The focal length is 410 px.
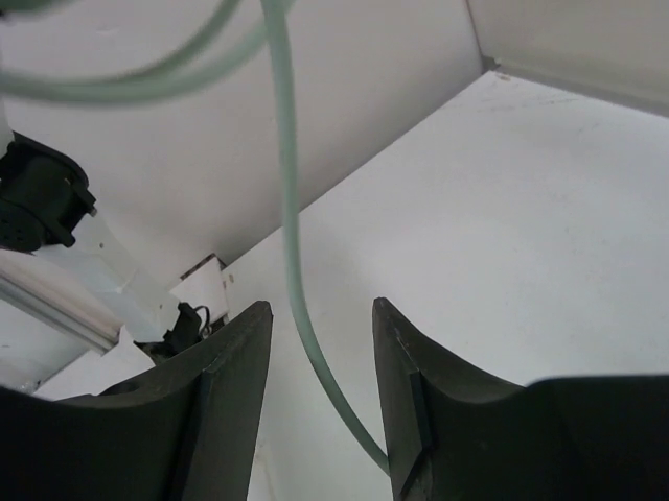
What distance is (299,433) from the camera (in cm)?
51.7

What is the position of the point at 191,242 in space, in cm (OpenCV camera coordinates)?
(-31.2, -2.4, 88.9)

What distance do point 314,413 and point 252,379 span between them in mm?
454

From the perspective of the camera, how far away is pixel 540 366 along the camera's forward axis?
1.384 feet

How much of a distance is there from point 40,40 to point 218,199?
1.247 feet

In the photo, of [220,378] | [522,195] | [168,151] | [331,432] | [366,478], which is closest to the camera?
[220,378]

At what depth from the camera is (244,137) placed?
0.810 metres

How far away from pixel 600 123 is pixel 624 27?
128 mm

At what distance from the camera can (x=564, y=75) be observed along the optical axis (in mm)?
703

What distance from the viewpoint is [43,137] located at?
0.688m

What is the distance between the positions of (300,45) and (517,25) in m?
0.398

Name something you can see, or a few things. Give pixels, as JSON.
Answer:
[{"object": "cable", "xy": [293, 271]}]

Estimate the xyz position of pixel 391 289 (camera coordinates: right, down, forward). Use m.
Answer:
(0.078, 0.052, 0.592)

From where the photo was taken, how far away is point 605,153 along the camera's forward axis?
55.3cm

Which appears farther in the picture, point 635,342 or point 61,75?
point 61,75

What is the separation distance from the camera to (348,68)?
81.5 centimetres

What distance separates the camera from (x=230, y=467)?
84 millimetres

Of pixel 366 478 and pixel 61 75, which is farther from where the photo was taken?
pixel 61 75
